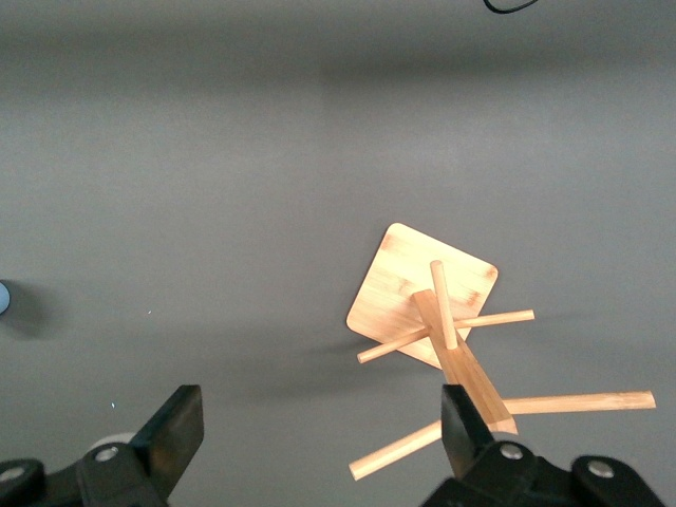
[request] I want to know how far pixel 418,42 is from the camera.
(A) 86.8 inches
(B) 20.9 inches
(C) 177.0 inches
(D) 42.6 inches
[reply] B
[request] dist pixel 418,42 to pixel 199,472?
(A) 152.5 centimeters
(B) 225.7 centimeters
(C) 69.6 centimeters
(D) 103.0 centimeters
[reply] C
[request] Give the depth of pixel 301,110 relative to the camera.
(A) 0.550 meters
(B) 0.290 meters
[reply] A
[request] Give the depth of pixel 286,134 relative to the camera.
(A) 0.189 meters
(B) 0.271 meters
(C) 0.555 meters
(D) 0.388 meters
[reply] C
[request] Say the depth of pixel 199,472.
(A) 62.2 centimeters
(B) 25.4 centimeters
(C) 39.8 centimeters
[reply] A
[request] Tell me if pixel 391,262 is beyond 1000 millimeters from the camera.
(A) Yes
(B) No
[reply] B
